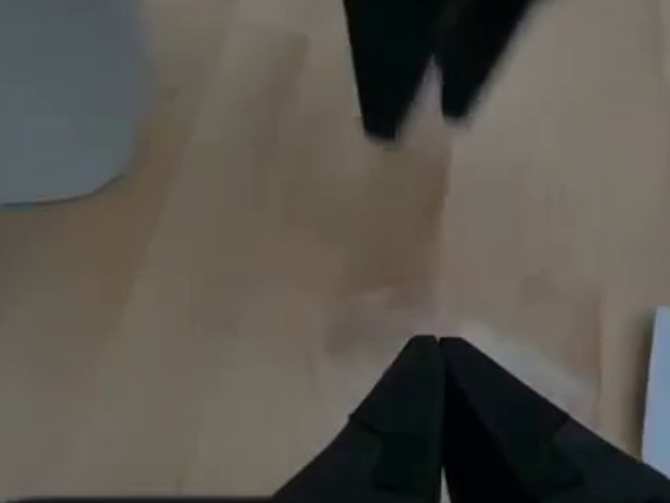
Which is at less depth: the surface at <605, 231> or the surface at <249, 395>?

the surface at <249, 395>

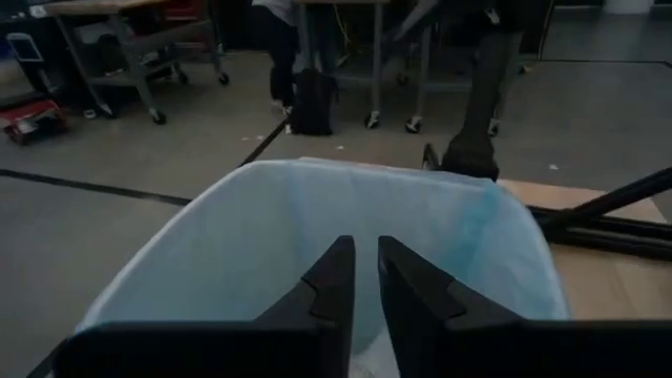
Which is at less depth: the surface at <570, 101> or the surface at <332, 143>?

the surface at <332, 143>

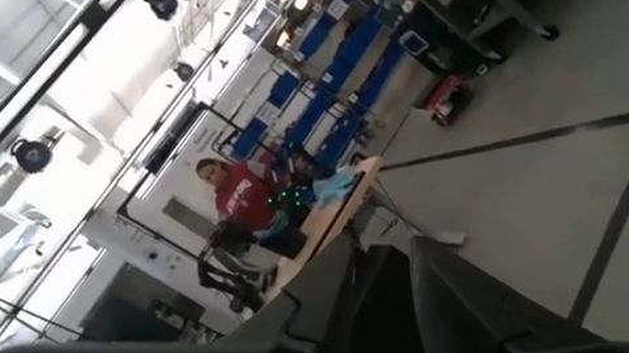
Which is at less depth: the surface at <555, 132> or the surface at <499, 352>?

the surface at <499, 352>

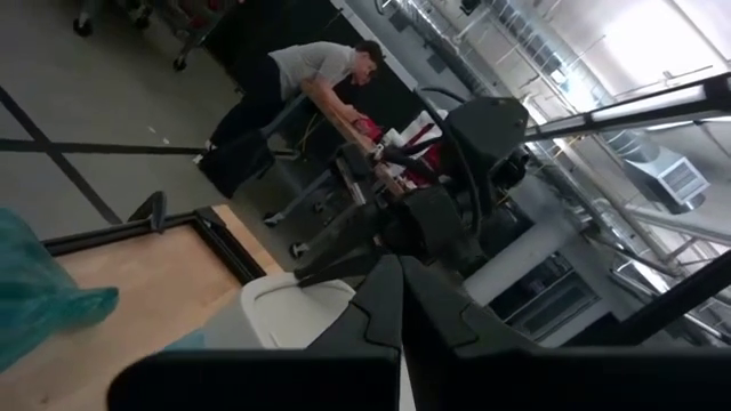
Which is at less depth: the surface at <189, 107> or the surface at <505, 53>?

the surface at <189, 107>

